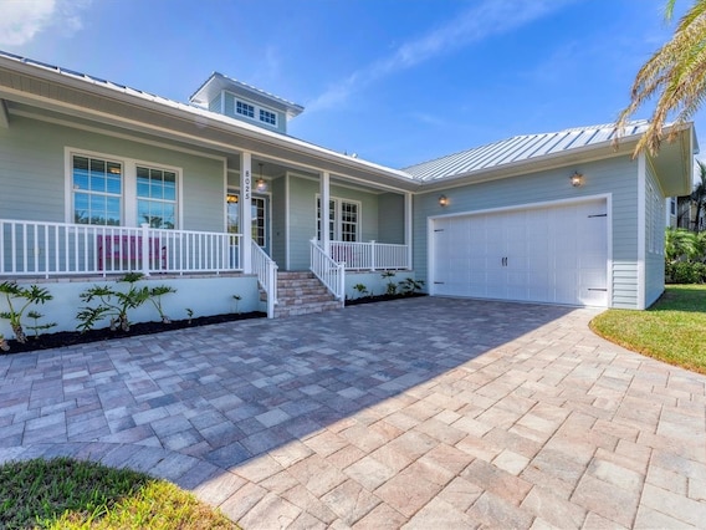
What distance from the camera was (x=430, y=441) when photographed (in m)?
2.17

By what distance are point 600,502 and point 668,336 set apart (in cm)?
446

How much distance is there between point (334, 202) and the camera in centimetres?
1077

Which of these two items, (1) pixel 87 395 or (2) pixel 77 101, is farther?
(2) pixel 77 101

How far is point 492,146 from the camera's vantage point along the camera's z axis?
1130 cm

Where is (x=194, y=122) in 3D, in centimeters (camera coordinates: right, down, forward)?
(-273, -244, 555)

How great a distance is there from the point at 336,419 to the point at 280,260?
7.43 meters

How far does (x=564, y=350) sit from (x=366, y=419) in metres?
3.26

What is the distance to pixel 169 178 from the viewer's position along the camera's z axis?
7.18 m

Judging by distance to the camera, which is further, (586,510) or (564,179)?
(564,179)

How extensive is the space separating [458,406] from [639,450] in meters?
1.08

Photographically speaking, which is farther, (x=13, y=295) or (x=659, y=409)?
(x=13, y=295)

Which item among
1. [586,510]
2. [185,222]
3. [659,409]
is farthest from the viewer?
[185,222]

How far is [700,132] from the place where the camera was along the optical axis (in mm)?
7364

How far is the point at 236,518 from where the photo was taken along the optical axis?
1.48 m

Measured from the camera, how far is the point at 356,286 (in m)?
9.02

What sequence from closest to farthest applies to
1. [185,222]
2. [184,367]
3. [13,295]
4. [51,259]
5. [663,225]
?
[184,367]
[13,295]
[51,259]
[185,222]
[663,225]

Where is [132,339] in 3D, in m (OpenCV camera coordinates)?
(-3.28, 1.09, 4.76)

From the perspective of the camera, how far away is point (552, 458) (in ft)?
6.58

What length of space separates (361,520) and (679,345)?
16.3 ft

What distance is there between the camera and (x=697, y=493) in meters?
1.74

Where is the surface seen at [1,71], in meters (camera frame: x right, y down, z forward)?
(-4.41, -2.42, 3.94)

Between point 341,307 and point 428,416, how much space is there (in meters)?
5.28
